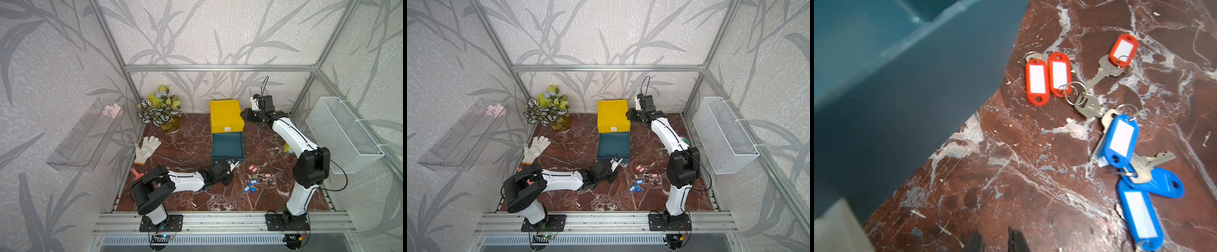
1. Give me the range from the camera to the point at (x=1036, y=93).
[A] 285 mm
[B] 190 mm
[B]
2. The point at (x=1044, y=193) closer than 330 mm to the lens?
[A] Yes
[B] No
[A]
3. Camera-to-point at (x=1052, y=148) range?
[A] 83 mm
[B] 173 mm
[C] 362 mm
[B]
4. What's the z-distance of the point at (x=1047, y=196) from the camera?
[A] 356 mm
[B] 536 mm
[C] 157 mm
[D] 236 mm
[C]
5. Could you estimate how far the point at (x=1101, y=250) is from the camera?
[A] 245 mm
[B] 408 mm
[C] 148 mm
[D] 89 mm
[C]
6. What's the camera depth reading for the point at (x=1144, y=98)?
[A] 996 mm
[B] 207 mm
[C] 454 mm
[B]
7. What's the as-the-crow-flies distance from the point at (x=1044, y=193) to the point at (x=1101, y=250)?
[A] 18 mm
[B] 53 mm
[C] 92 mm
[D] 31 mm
[B]
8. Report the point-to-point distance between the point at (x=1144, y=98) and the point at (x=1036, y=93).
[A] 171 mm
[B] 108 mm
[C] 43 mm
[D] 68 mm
[B]
